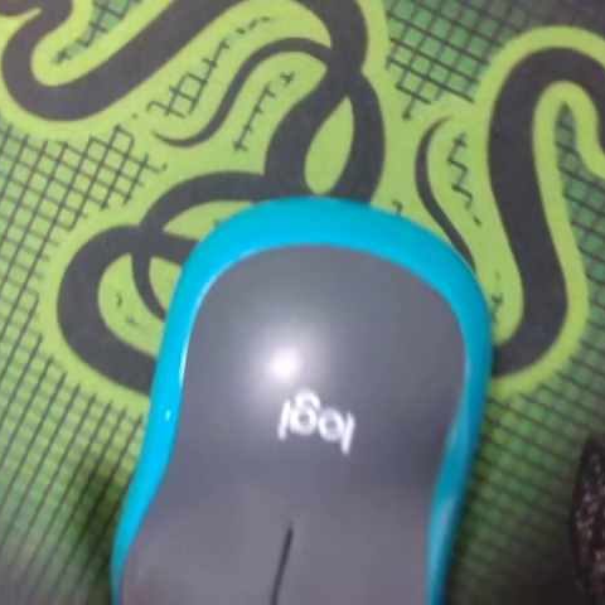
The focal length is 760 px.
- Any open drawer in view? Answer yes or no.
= no
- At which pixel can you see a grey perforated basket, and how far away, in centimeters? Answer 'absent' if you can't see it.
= absent
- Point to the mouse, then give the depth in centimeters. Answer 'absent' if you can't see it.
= (311, 427), 12 centimetres
